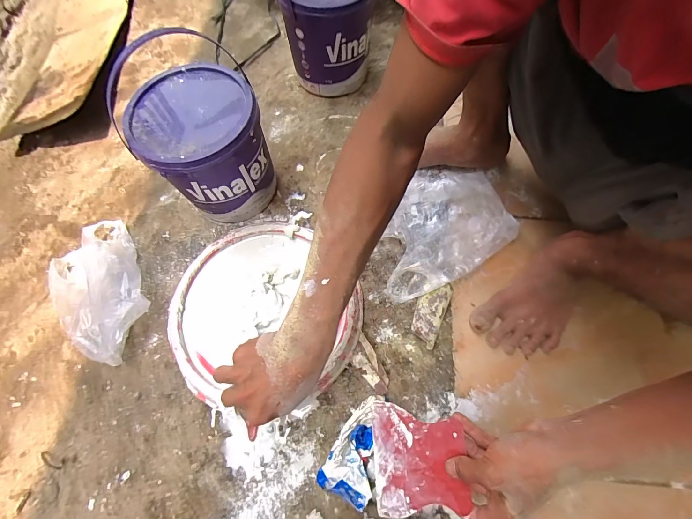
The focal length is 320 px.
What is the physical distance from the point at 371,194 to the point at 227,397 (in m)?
0.284

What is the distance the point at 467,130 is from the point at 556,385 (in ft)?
1.399

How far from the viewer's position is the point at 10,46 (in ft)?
2.645

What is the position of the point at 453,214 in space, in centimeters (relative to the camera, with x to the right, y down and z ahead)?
(19.7, -8.3, 58.5)

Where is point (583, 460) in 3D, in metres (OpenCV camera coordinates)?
(0.210, 0.178, 0.283)

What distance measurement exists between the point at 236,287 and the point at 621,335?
62.4 cm

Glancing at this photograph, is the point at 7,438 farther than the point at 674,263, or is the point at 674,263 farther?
the point at 7,438

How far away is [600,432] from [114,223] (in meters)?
0.772

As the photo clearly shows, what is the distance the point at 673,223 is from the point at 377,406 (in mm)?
345

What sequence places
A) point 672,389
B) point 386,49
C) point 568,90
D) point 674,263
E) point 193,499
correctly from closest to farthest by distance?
point 674,263 < point 672,389 < point 568,90 < point 193,499 < point 386,49

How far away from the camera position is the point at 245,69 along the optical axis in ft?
2.406

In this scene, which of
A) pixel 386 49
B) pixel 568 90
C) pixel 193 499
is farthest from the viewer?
pixel 386 49

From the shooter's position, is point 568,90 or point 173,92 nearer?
point 568,90

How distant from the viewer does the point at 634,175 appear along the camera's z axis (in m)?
0.327

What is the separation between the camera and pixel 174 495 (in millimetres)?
444

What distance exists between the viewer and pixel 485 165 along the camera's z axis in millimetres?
602

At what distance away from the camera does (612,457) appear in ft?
0.911

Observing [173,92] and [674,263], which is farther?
[173,92]

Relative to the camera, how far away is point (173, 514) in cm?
43.6

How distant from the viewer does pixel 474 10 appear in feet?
0.727

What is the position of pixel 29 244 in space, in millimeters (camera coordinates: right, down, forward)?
(-590, -28, 596)

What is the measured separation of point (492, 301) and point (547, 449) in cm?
23.3

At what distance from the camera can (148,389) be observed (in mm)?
494
